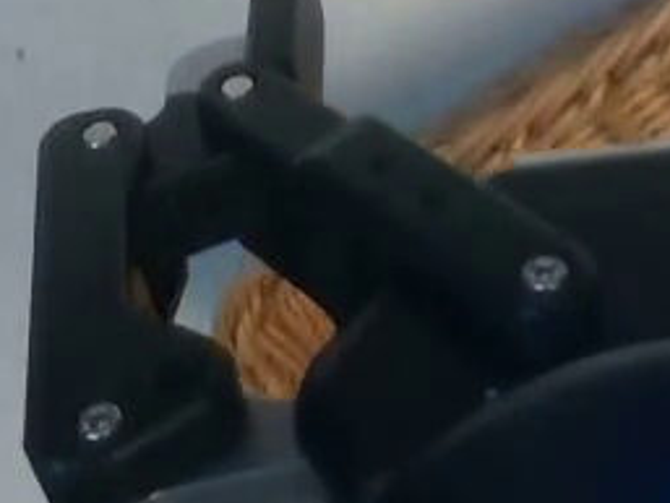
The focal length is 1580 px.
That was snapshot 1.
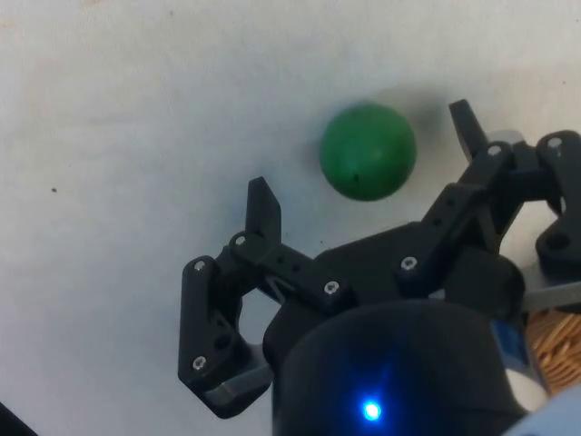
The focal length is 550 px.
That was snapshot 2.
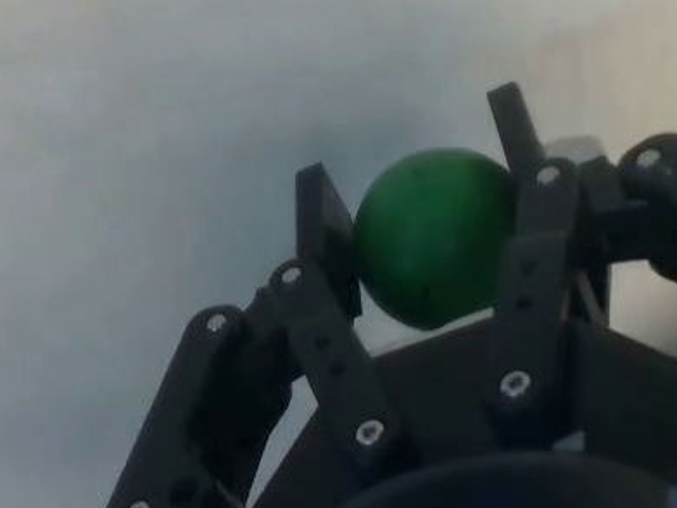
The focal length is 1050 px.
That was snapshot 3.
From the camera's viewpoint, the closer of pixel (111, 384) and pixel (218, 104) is pixel (218, 104).
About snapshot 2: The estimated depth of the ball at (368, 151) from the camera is 23 cm.
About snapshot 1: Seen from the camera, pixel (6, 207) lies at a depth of 53 cm.
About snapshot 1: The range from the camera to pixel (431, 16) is 47 cm.
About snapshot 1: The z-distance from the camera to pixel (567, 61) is 44 cm.
